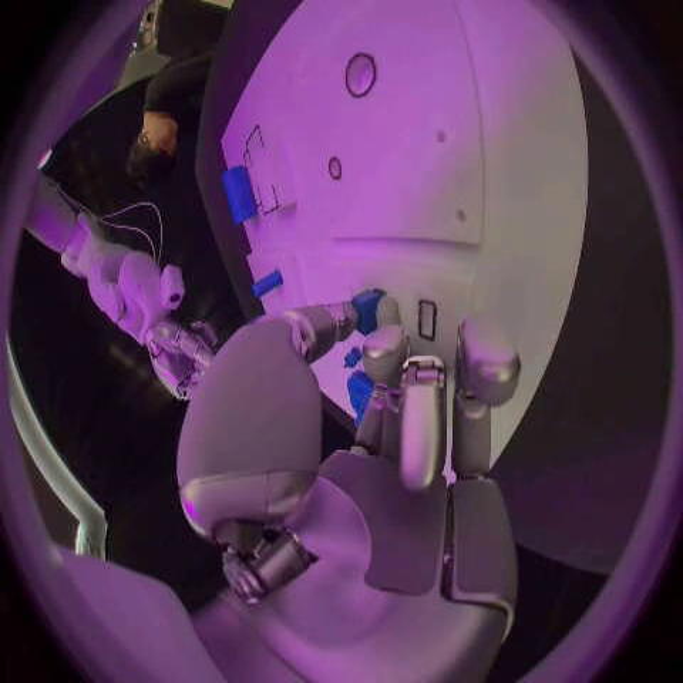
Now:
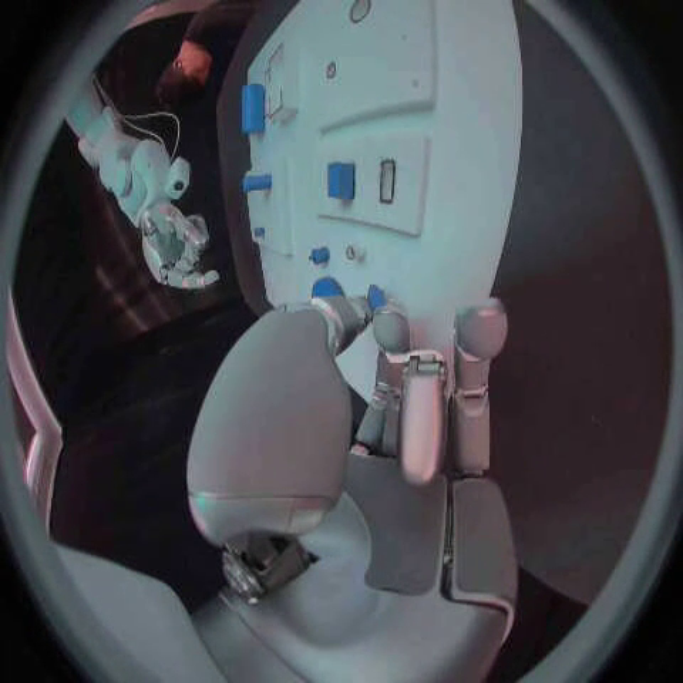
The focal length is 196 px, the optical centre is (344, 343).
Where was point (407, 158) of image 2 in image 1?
[450, 302]
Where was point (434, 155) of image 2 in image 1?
[481, 297]
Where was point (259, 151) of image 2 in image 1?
[258, 238]
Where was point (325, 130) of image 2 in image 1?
[341, 241]
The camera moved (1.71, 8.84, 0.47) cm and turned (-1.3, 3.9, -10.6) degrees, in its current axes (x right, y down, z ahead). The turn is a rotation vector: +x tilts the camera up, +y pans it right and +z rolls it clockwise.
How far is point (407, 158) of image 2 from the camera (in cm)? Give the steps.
In image 1: (450, 302)
Lens distortion: too large to triangulate
Estimated depth ≈ 10.6 cm
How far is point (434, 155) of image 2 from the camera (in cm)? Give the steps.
In image 1: (481, 297)
Lens distortion: too large to triangulate
Estimated depth ≈ 9.7 cm
